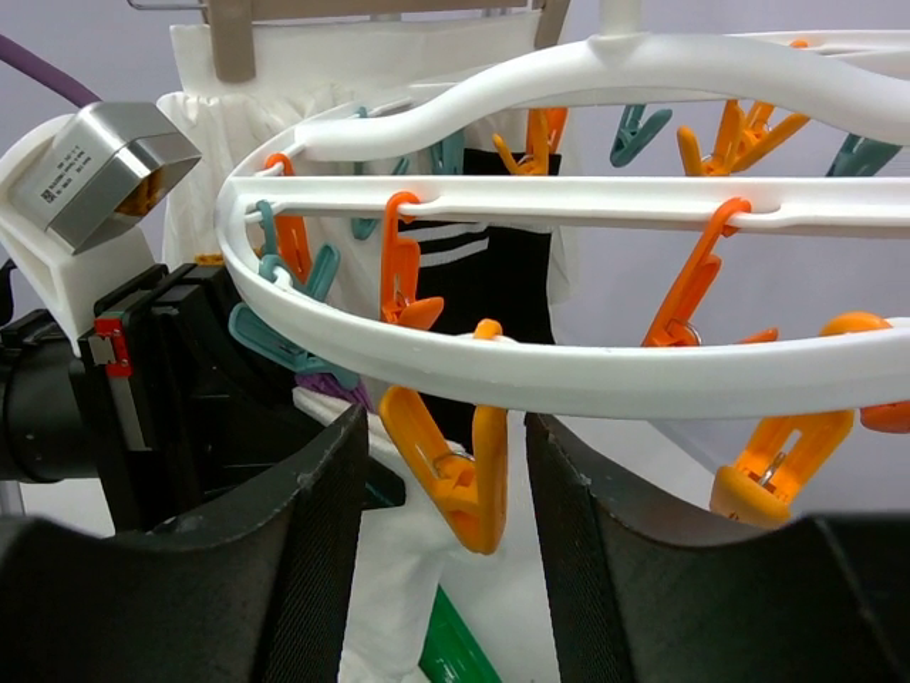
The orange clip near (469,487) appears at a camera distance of 5.8 inches.
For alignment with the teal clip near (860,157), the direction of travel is right.
